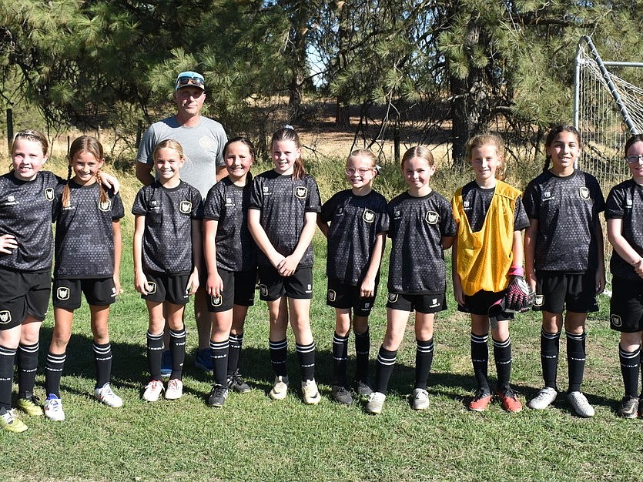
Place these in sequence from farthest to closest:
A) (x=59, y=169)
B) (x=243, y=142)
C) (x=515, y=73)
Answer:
(x=59, y=169) > (x=515, y=73) > (x=243, y=142)

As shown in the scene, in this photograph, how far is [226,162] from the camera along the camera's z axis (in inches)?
171

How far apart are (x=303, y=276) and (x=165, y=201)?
0.91 m

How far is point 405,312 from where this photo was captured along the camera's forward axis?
4.26 m

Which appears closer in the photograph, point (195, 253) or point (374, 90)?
point (195, 253)

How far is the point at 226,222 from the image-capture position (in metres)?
4.34

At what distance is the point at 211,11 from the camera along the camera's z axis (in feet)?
39.8

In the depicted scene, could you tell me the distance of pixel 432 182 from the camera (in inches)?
446

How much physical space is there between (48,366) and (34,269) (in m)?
0.63

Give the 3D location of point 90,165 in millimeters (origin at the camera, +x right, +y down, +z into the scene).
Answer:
(-1289, -419, 4162)

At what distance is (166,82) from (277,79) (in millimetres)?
1581

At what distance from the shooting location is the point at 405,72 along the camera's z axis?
10.2 meters

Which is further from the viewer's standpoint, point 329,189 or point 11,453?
point 329,189

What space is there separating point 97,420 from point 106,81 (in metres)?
9.21

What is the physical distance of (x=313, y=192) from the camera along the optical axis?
4.34 metres

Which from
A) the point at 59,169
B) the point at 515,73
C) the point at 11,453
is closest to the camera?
the point at 11,453

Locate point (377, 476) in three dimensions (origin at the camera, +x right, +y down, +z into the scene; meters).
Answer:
(0.26, 1.10, 3.47)

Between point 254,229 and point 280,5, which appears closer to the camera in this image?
point 254,229

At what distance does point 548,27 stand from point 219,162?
7535mm

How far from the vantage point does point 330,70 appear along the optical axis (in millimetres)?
11196

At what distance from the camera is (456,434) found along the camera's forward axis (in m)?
3.96

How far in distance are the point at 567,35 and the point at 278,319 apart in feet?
24.9

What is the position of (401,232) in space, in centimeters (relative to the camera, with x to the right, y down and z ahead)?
(45, -5, 421)
